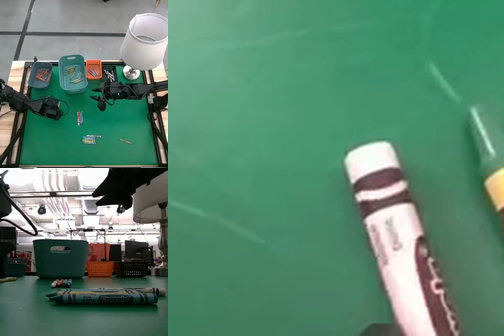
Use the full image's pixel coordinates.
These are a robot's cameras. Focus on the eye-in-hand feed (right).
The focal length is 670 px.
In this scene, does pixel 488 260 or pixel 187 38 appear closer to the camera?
pixel 488 260

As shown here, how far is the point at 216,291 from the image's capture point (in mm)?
111

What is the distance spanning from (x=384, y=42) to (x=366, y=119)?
0.046 feet

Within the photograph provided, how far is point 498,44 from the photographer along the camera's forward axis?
11.3 centimetres

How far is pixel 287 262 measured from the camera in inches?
4.34

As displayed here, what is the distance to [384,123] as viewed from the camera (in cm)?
11.3

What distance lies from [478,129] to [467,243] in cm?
1.8

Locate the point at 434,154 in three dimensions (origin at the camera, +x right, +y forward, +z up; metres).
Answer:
(0.016, 0.110, 0.002)

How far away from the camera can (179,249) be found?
11.5 centimetres

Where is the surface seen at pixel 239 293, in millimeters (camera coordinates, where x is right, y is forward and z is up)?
(-16, 111, -21)

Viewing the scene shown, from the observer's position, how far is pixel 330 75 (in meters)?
0.118

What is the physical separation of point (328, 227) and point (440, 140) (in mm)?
23

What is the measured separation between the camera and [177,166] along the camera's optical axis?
0.390 feet

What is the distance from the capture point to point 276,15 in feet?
0.403

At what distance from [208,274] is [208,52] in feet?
0.129
